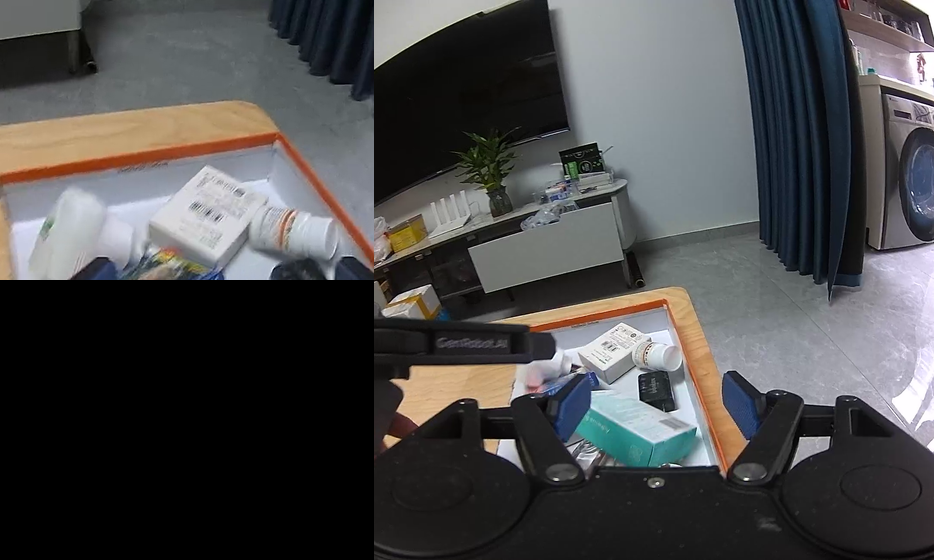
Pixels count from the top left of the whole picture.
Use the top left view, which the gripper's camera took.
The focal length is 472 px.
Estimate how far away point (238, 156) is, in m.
0.39
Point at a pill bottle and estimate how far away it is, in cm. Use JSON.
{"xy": [295, 233], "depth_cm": 32.0}
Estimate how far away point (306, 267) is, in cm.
31.5
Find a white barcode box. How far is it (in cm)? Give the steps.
Location: (207, 223)
Edge pixels: (171, 198), (246, 240)
Size in the image = √((246 - 171)² + (240 - 198)²) = 86 px
Real size ≈ 6.3 cm
Depth = focal length · real size / size in the image = 472 · 6.3 / 86 = 34.6 cm
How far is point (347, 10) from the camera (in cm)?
127.3
